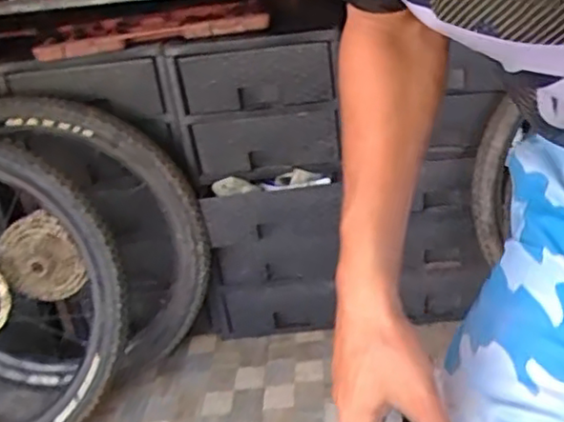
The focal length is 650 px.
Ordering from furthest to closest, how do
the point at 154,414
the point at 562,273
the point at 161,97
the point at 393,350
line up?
the point at 154,414, the point at 161,97, the point at 562,273, the point at 393,350

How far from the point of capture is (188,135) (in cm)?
137.4

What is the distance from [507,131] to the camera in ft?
4.252

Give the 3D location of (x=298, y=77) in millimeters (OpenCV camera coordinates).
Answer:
(36, -282, 1339)

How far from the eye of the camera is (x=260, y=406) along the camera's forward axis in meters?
1.473

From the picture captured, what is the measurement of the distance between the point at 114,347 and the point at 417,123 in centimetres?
104.3

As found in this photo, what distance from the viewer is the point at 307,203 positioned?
1414 millimetres

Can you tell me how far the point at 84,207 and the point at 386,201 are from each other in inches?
37.75

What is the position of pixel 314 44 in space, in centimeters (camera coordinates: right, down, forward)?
(6.7, -33.9, 128.2)

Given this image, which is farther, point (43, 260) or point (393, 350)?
point (43, 260)

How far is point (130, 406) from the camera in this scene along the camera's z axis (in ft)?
5.048

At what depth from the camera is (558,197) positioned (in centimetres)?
52.0

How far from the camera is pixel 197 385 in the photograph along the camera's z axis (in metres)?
1.568

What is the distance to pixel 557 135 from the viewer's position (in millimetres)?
342

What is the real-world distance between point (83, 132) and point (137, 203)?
0.745 feet

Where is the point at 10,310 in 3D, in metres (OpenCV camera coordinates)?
(-0.569, 0.201, 1.463)

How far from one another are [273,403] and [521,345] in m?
1.022

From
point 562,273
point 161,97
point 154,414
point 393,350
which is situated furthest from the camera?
point 154,414

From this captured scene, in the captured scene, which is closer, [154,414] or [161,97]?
[161,97]

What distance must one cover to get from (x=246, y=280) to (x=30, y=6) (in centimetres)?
75.8

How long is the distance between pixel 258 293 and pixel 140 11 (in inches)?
27.61

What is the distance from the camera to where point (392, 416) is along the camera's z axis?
0.468 metres

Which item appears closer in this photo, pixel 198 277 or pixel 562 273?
pixel 562 273
